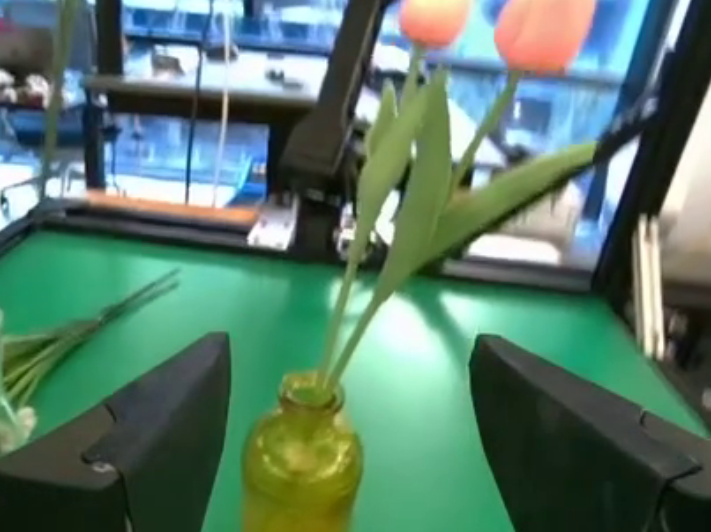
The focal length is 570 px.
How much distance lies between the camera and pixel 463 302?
0.679m

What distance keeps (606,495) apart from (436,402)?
43.8 centimetres

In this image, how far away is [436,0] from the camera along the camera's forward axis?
0.256 metres

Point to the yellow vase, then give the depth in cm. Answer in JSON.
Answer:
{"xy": [300, 471], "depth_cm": 27.2}

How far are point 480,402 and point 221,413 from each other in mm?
45

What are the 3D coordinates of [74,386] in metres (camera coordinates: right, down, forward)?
(-0.228, 0.098, 0.440)

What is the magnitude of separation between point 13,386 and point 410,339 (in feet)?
1.189

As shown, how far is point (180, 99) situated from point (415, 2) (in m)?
0.851

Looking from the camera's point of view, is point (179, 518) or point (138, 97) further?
point (138, 97)

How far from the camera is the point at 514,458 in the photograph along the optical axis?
0.299ft

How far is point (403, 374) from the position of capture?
0.528 metres

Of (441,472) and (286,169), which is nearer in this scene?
(441,472)

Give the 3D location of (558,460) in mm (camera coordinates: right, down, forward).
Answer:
(27, 26, 79)

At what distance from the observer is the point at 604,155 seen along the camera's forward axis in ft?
2.111

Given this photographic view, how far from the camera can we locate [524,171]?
0.235 m

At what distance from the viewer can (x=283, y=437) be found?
277 millimetres

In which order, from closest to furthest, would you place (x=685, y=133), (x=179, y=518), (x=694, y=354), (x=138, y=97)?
(x=179, y=518), (x=685, y=133), (x=694, y=354), (x=138, y=97)

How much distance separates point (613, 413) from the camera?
77mm
